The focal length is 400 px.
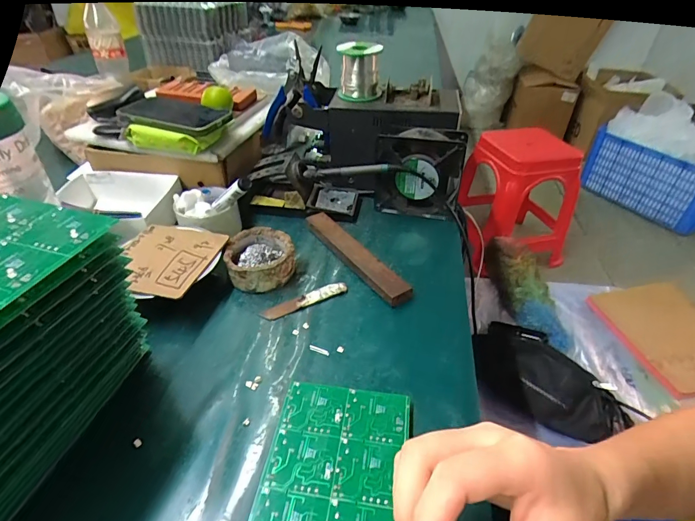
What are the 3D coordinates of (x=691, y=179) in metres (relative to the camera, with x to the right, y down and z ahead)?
(1.763, -0.416, 2.038)

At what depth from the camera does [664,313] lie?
3.036 feet

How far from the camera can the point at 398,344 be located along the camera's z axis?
0.407m

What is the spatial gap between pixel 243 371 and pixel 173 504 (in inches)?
4.69

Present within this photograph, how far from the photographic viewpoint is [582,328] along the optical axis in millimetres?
917

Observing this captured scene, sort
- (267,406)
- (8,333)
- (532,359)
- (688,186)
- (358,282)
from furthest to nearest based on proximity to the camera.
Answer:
1. (688,186)
2. (532,359)
3. (358,282)
4. (267,406)
5. (8,333)

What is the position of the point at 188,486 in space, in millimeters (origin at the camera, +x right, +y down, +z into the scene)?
(-119, 170, 299)

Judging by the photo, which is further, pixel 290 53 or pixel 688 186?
pixel 688 186

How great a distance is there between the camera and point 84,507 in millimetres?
287

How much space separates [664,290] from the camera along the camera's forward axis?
981mm

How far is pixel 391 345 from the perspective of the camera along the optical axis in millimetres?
405

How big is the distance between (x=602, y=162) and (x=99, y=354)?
8.327ft

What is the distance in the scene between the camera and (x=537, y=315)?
2.849ft

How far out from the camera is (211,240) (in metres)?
0.481

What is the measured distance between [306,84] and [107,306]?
43.8 centimetres

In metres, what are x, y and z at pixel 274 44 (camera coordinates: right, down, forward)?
(-0.139, -0.413, 0.759)

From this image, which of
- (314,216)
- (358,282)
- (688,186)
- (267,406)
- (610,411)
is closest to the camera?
(267,406)

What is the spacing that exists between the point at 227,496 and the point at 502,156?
5.084ft

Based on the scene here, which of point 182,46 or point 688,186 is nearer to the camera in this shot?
point 182,46

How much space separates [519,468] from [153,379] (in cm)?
32.6

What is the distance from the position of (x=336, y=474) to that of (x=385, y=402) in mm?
72

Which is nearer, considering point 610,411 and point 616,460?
point 616,460

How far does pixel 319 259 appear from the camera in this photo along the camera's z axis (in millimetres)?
522
